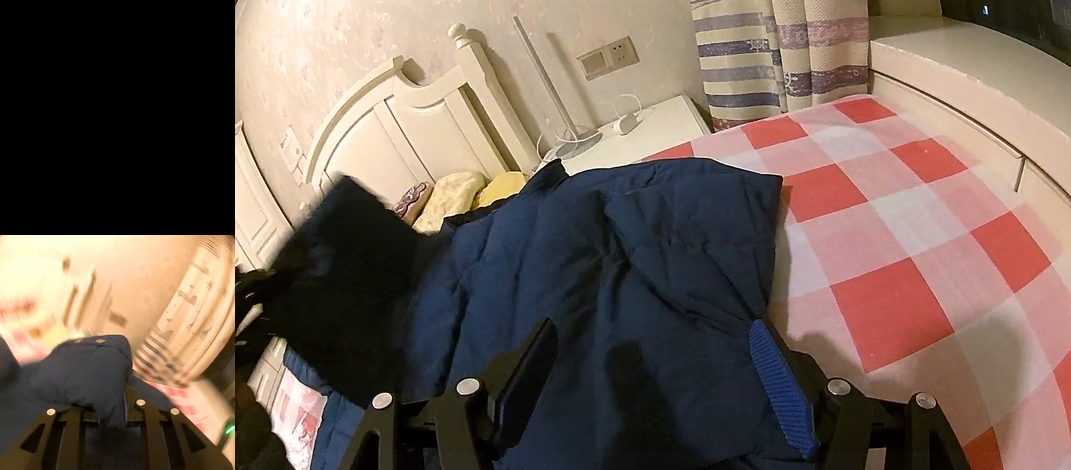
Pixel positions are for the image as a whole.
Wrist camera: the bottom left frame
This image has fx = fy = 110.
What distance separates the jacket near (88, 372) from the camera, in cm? Its depth is about 8.8 centimetres.
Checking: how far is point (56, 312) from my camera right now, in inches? It's 33.9 inches away.
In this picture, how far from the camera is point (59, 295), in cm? Maybe 79.2 centimetres.
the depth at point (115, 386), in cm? It's about 8.5 centimetres away.
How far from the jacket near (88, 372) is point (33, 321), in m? About 0.798 metres apart.
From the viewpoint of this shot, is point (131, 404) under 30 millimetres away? No
